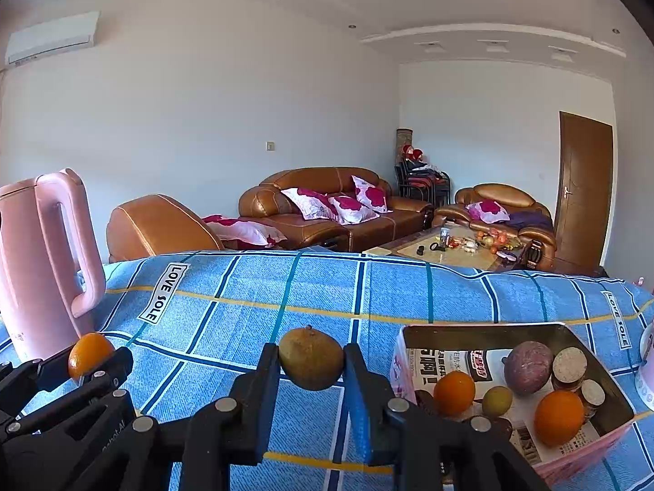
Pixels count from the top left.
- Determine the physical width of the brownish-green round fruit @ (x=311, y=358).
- 2.8 cm
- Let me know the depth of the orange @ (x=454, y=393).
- 17.6 cm
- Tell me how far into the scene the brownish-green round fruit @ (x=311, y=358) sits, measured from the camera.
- 10.8 cm
